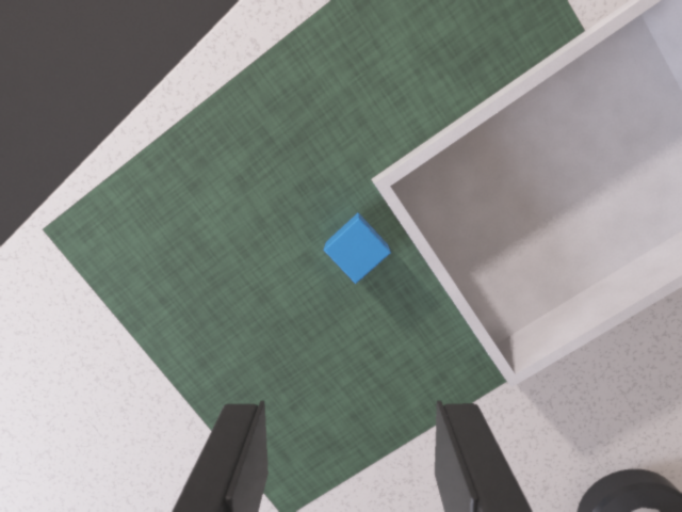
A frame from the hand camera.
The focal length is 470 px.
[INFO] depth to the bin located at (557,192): 35 centimeters.
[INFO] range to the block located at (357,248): 33 centimeters.
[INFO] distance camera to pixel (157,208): 36 centimeters.
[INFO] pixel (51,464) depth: 41 centimeters.
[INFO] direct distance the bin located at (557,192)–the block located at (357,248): 16 centimeters.
